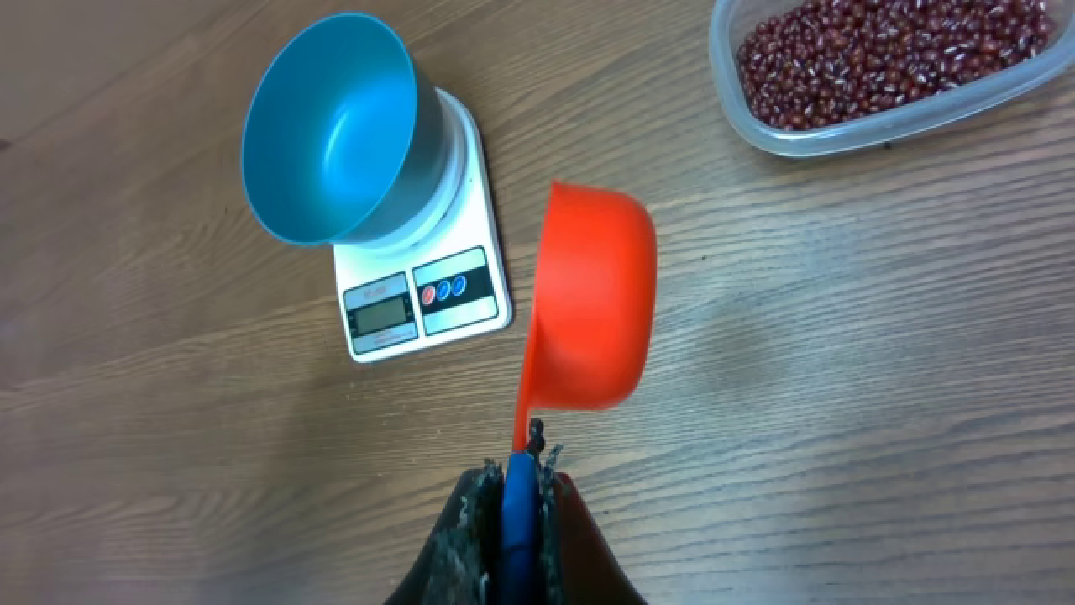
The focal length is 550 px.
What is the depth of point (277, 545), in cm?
48.7
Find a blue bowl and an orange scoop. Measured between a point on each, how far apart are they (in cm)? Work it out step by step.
Blue bowl: pixel (345, 140), depth ≈ 45.6 cm
Orange scoop: pixel (595, 283), depth ≈ 12.2 cm
Offset in the image plane ≈ 21.5 cm
Depth offset = 45.6 - 12.2 = 33.4 cm
Straight-line distance = sqrt(offset in the image plane^2 + depth offset^2) = sqrt(21.5^2 + 33.4^2) = 39.7 cm
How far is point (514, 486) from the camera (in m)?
0.084
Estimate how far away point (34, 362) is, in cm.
71.0
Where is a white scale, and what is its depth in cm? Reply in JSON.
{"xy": [420, 278], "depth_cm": 42.9}
